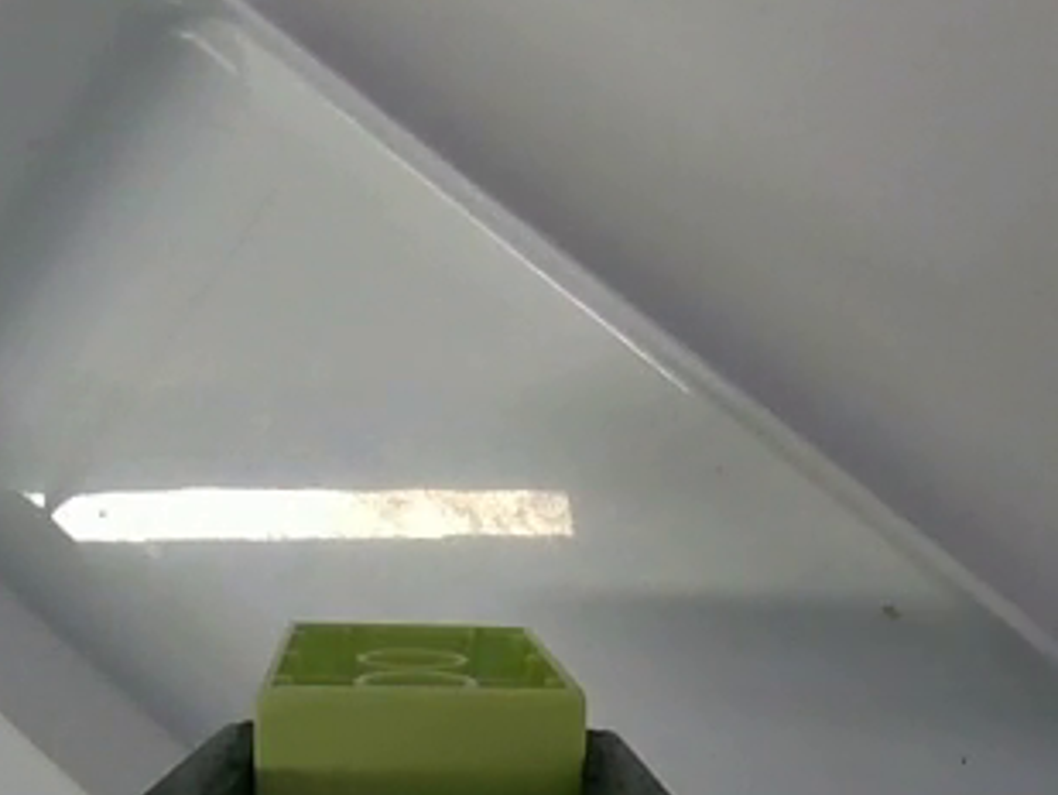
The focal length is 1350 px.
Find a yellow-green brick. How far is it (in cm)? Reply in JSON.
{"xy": [422, 755], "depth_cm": 13.2}
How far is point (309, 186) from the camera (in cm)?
23.1
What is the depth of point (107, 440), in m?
0.243
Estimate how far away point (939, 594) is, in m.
0.212
